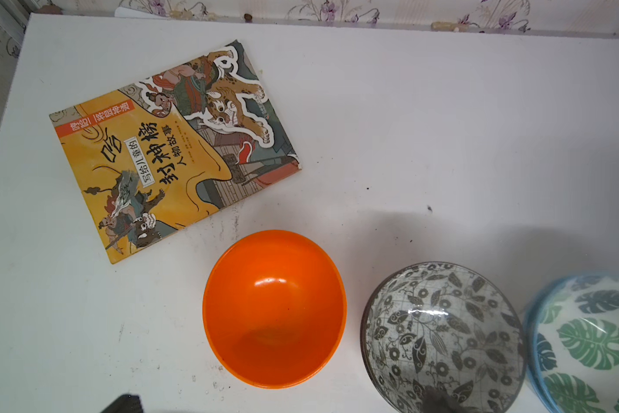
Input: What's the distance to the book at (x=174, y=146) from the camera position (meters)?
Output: Close to 0.333 m.
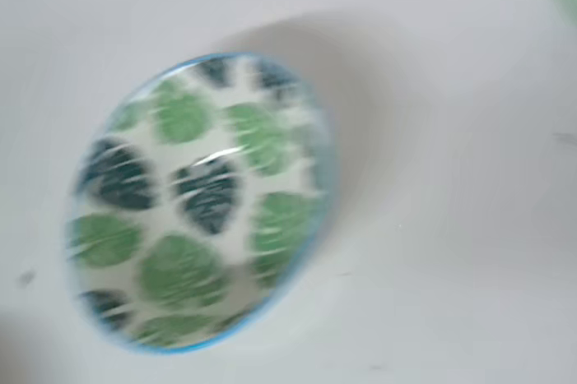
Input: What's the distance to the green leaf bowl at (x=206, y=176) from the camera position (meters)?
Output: Close to 0.283 m.
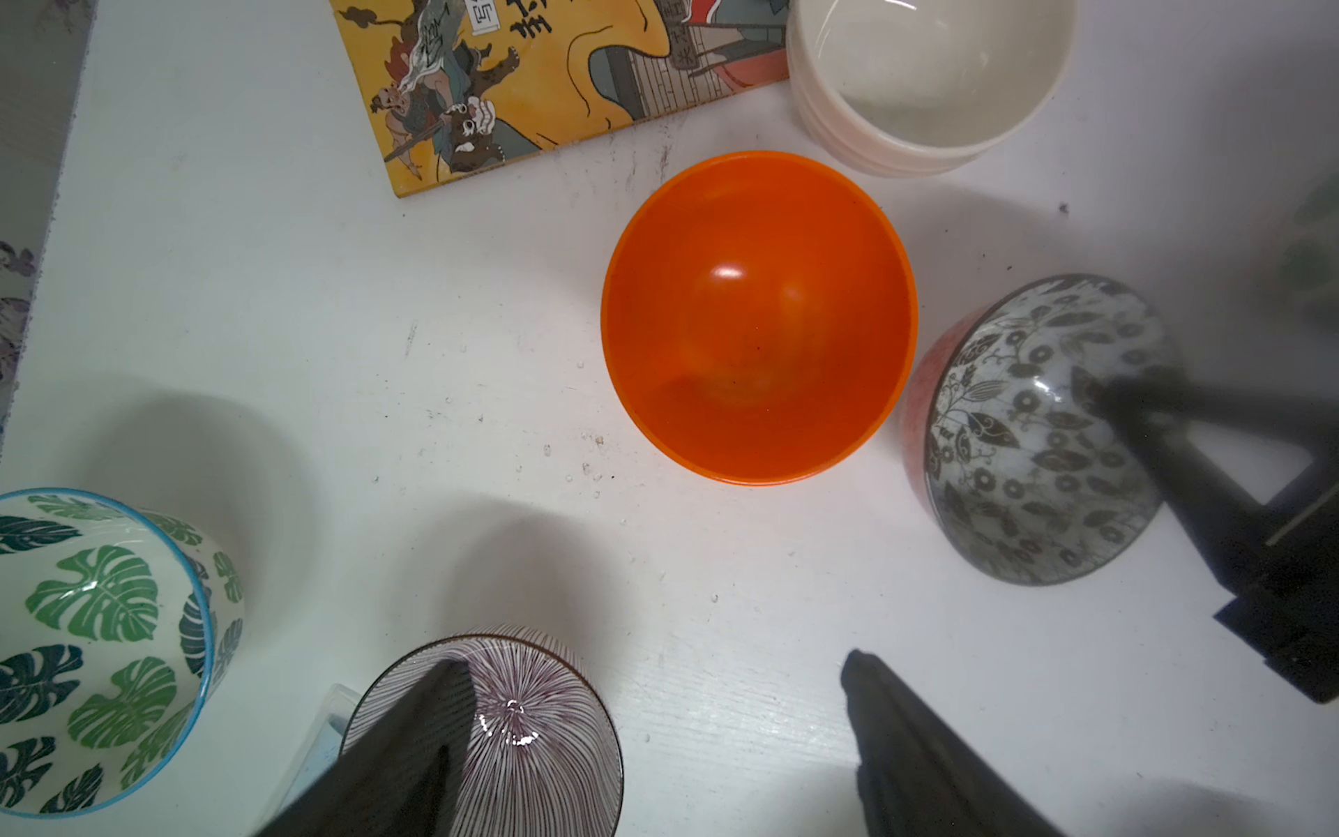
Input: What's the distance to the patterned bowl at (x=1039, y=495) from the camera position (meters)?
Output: Close to 0.222 m.
